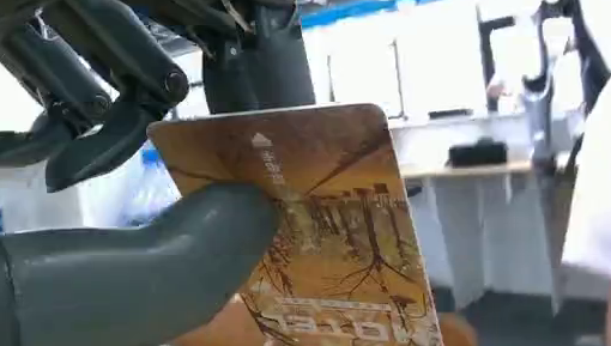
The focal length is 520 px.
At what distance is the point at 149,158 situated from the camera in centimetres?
45.0

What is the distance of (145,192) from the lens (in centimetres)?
44.7

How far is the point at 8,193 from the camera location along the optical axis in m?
0.811

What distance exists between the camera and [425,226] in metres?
2.640

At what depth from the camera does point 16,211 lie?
0.814m

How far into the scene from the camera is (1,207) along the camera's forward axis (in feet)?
2.652

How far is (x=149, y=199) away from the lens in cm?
44.6
